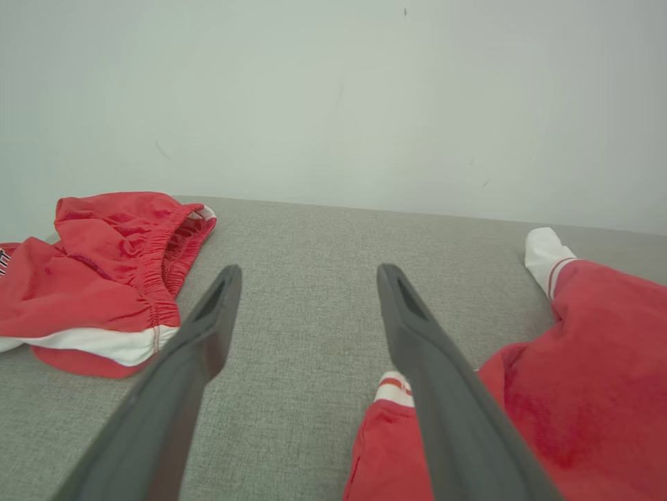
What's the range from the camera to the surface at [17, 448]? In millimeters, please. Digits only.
159
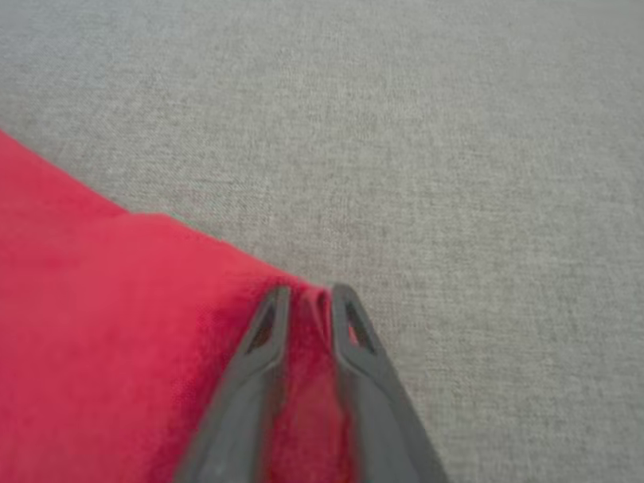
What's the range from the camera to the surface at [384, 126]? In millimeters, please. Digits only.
162
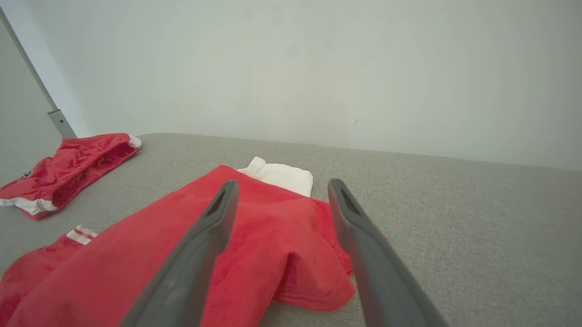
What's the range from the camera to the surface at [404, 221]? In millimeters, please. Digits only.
244
